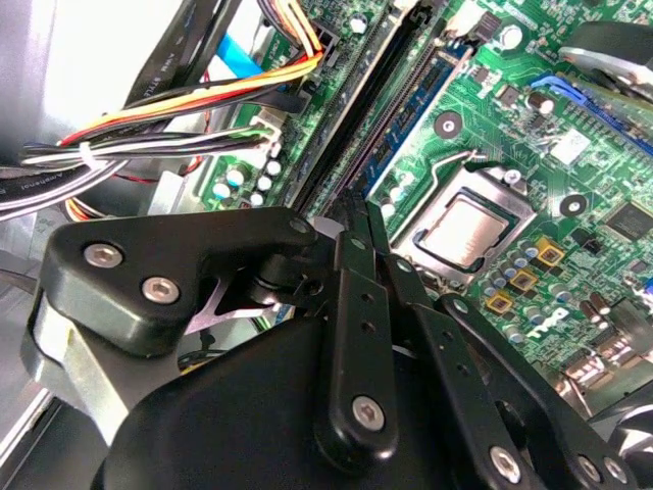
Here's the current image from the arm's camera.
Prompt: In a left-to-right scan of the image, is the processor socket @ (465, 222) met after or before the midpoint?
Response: After

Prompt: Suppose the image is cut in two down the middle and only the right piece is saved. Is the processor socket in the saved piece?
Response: Yes

